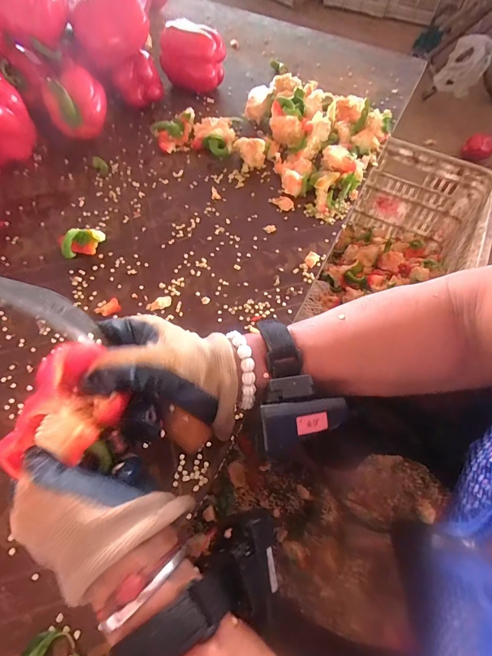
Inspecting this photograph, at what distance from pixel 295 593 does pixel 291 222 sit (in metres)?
0.594

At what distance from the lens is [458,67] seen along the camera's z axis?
1071 millimetres

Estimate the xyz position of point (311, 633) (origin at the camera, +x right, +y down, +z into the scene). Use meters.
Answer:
(0.058, 0.269, 0.315)

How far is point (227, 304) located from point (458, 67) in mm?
1207

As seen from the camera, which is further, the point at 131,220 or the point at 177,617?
the point at 131,220

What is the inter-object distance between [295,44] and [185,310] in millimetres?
571

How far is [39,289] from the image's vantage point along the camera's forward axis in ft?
0.871

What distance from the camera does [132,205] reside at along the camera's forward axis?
18.11 inches

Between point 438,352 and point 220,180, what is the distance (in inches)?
14.07

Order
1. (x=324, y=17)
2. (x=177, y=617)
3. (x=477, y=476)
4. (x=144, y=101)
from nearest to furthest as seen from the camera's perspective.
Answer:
1. (x=177, y=617)
2. (x=477, y=476)
3. (x=144, y=101)
4. (x=324, y=17)

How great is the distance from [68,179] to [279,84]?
33.7cm

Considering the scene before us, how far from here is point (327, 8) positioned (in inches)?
59.53

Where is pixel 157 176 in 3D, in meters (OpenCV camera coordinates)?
(-0.121, -0.206, 0.487)

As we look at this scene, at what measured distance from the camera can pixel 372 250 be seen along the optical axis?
0.751 metres

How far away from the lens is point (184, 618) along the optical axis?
0.640 ft

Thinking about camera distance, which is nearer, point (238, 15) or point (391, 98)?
point (391, 98)

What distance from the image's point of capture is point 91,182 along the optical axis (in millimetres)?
477

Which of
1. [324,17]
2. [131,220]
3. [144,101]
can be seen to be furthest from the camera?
[324,17]

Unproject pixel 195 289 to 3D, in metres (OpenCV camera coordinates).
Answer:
(-0.057, -0.043, 0.407)

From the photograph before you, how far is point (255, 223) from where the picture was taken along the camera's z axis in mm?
453

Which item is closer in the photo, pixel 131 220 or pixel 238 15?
pixel 131 220

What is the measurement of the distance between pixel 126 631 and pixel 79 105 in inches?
21.96

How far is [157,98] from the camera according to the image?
0.537m
